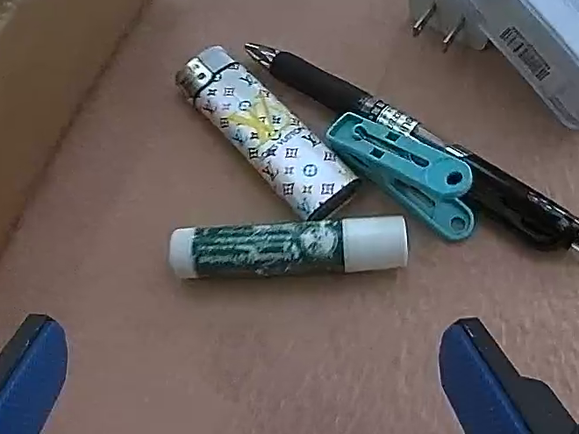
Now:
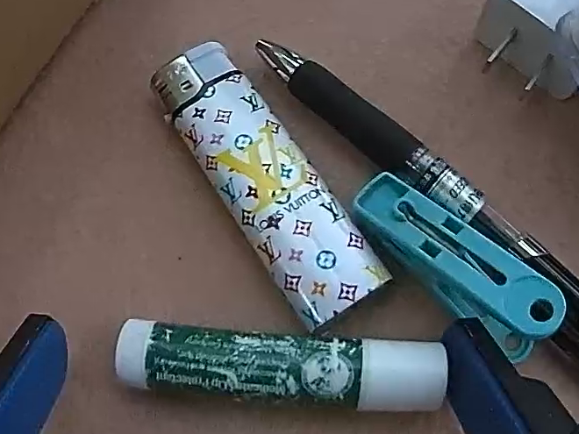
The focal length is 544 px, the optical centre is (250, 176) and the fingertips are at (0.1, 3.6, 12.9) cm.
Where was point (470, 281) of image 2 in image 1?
[404, 168]
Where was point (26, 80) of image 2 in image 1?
[81, 91]
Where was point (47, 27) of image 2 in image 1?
[96, 50]
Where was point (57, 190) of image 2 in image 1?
[118, 159]
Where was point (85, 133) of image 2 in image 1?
[135, 119]
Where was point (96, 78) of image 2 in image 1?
[136, 83]
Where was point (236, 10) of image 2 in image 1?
[235, 23]
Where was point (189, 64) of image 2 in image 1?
[201, 62]
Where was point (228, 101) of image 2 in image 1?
[231, 81]
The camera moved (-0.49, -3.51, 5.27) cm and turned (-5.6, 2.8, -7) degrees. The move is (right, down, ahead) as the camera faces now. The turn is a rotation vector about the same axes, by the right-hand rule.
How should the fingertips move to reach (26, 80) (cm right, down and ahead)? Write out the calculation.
Same point in image 1: (81, 91)
Lens distortion: significant, but it mostly cancels in the depth
Corrected for the turn = (81, 91) rotated by (5.6, -2.8, 7) degrees = (63, 11)
Disparity in y = 11 − 80 = -69 px
Pixels from centre = 11 − 176 = -165 px
Depth = (focal length × move down − pixels from centre × move ahead) ÷ disparity = (544 × (-3.51) − (-165) × 5.27) ÷ (-69) = (-1909.44 − (-869.55)) ÷ (-69) = -1039.89 ÷ (-69) = 15.1 cm
Right of the camera ≈ -6.7 cm
Down from the camera ≈ -2.9 cm
Offset = (right, down, depth) − fingertips = (-6.7, -2.9, 15.1) − (0.1, 3.6, 12.9) = (-6.8, -6.5, 2.2) cm
If I closed now, would that point be between the fingertips? no
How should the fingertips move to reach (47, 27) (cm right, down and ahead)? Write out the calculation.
Same point in image 1: (96, 50)
Lens distortion: significant, but it mostly cancels in the depth
Corrected for the turn = (96, 50) rotated by (5.6, -2.8, 7) degrees = (82, -30)
Disparity in y = -30 − 27 = -57 px
Pixels from centre = -30 − 176 = -206 px
Depth = (focal length × move down − pixels from centre × move ahead) ÷ disparity = (544 × (-3.51) − (-206) × 5.27) ÷ (-57) = (-1909.44 − (-1085.62)) ÷ (-57) = -823.82 ÷ (-57) = 14.5 cm
Right of the camera ≈ -5.8 cm
Down from the camera ≈ -4.3 cm
Offset = (right, down, depth) − fingertips = (-5.8, -4.3, 14.5) − (0.1, 3.6, 12.9) = (-5.9, -7.9, 1.6) cm
If I closed now, would that point be between the fingertips? no
